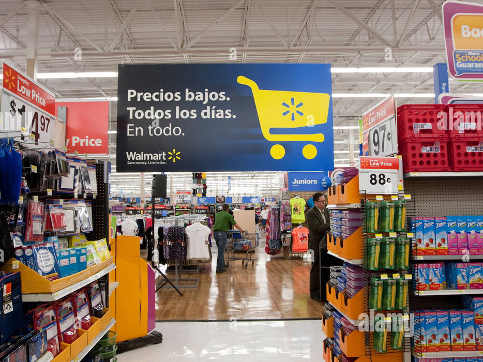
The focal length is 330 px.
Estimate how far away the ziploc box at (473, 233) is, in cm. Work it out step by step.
Opposite edges: (471, 215), (473, 255)
Physical size: about 32.1 cm
Size in the image = sqrt((473 - 471)^2 + (255 - 215)^2) = 40 px
Distance from the camera = focal length * physical size / size in the image = 330 * 32.1 / 40 = 264.8 cm
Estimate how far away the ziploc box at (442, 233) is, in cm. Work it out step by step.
Opposite edges: (440, 217), (442, 255)
Physical size: about 30.9 cm
Size in the image = sqrt((442 - 440)^2 + (255 - 217)^2) = 38 px
Distance from the camera = focal length * physical size / size in the image = 330 * 30.9 / 38 = 268.3 cm
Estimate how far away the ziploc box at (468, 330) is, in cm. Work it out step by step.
Opposite edges: (467, 310), (470, 350)
Physical size: about 32.7 cm
Size in the image = sqrt((470 - 467)^2 + (350 - 310)^2) = 40 px
Distance from the camera = focal length * physical size / size in the image = 330 * 32.7 / 40 = 269.8 cm
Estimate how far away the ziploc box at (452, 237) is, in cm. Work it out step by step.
Opposite edges: (452, 216), (453, 255)
Physical size: about 31.8 cm
Size in the image = sqrt((453 - 452)^2 + (255 - 216)^2) = 39 px
Distance from the camera = focal length * physical size / size in the image = 330 * 31.8 / 39 = 269.1 cm
